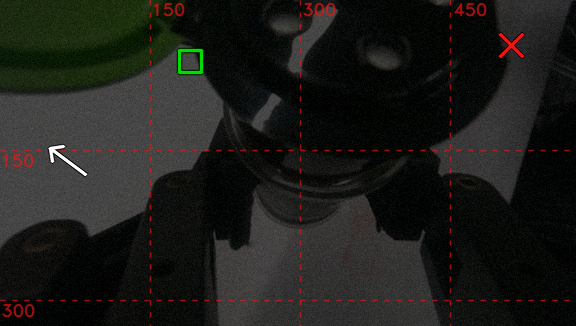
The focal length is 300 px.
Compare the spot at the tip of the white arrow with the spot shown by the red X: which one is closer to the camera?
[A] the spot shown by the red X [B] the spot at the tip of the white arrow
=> [B] the spot at the tip of the white arrow
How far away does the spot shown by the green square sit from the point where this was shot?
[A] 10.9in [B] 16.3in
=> [A] 10.9in
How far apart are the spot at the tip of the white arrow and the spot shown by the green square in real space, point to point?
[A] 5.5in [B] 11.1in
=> [A] 5.5in
